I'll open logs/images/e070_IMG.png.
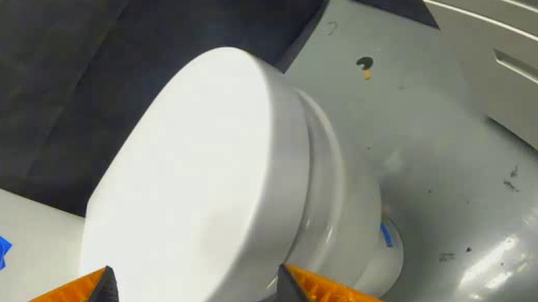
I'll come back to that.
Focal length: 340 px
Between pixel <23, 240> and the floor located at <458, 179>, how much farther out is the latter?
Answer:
100 mm.
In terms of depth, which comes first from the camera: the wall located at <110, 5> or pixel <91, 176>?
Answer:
The wall located at <110, 5>.
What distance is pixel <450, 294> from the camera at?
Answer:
430 mm.
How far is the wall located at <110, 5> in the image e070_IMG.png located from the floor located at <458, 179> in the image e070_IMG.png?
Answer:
1029 mm.
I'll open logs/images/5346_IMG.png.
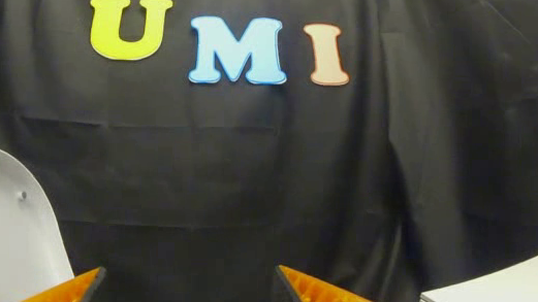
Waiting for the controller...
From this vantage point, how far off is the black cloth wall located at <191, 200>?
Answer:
1152 mm.
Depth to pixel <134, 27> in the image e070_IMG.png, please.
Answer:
912 mm.
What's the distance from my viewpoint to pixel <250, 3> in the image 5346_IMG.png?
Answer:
1353 mm.
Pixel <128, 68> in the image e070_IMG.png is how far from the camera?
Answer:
969 mm.
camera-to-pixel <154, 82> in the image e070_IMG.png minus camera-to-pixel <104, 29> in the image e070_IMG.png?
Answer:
151 mm.
